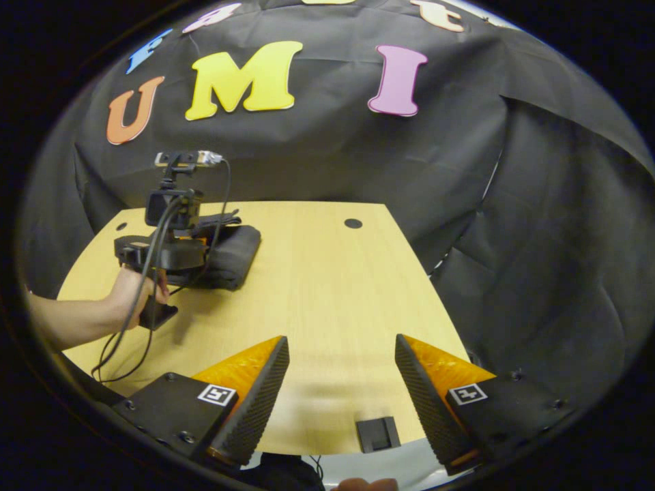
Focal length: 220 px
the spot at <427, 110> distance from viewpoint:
53.0 centimetres.
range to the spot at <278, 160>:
64.0 centimetres.
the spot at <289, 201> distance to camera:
73.9 centimetres.
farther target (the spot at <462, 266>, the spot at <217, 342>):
The spot at <462, 266>.
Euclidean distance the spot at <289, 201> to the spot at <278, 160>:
16.9 centimetres.
